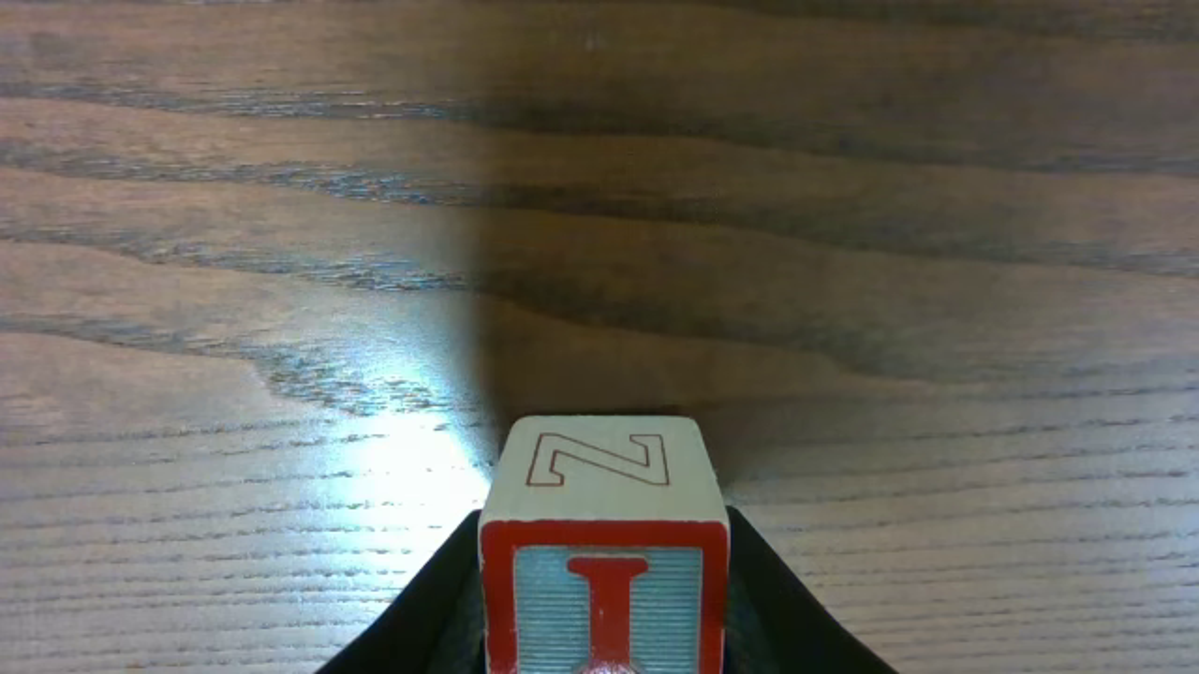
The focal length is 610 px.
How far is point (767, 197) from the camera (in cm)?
9.1
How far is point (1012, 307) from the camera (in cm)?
9.7
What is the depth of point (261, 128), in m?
0.088
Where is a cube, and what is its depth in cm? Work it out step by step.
Location: (606, 521)
Edge pixels: (480, 544), (727, 544)
Size in the image = 727 - 480 = 247 px
Actual size: about 3.0 cm
Distance from the camera = focal length * actual size / size in the image = 610 * 3.0 / 247 = 7.4 cm
